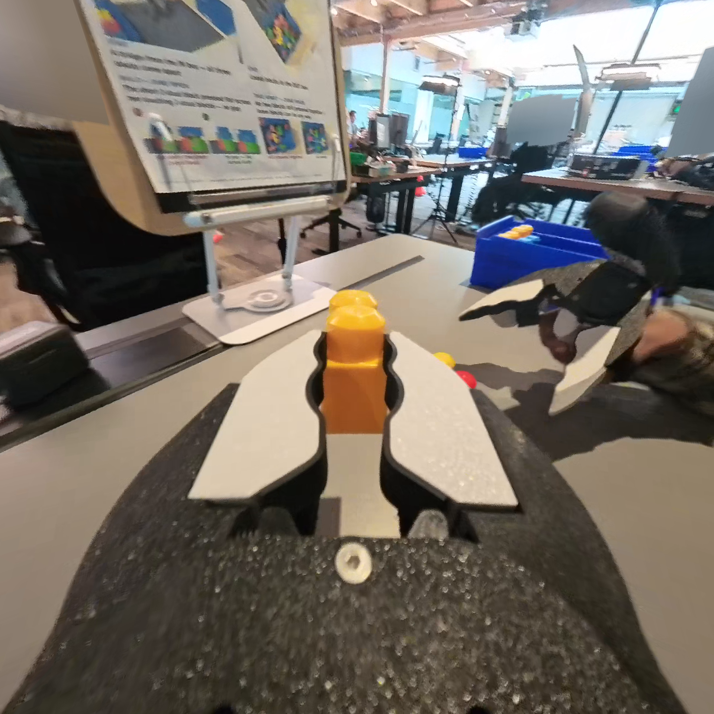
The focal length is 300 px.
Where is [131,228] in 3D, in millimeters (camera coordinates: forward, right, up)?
(951, -717, 408)

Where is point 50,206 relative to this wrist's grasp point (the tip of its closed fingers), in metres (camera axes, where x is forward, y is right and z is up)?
(0.640, -0.803, 0.384)

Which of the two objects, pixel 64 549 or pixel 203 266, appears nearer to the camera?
pixel 64 549

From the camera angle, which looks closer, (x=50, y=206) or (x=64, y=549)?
(x=64, y=549)

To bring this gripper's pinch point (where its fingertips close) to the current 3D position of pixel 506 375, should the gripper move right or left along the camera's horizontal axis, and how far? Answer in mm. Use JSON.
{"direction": "right", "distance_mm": 192}

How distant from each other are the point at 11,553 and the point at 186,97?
0.411 meters

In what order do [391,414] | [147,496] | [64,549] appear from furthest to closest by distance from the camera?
1. [64,549]
2. [391,414]
3. [147,496]

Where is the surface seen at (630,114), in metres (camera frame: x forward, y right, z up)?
(4.213, 3.847, 3.413)

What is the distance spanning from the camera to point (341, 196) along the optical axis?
486 mm

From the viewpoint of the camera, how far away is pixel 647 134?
4091 mm

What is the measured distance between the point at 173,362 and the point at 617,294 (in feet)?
1.566

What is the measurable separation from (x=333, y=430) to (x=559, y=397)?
0.216m

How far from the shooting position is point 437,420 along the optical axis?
0.083 meters

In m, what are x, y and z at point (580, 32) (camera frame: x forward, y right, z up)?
(4.541, 3.385, 4.913)

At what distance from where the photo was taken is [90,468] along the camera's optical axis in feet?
0.842

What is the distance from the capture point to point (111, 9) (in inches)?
9.78

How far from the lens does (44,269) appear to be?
96.9 cm

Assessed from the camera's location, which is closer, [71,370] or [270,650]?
[270,650]

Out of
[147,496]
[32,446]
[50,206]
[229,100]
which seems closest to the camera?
[147,496]

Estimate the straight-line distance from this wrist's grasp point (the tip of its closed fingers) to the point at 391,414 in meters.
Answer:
0.065

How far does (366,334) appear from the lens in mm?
127

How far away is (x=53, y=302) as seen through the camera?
102.0cm

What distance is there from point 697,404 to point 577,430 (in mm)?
142

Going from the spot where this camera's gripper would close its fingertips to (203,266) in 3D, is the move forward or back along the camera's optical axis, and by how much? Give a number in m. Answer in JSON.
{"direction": "forward", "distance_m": 1.083}

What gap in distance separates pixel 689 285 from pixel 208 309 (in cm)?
224.2

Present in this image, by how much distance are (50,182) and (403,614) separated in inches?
45.51

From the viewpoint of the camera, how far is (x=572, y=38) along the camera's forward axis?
4.631m
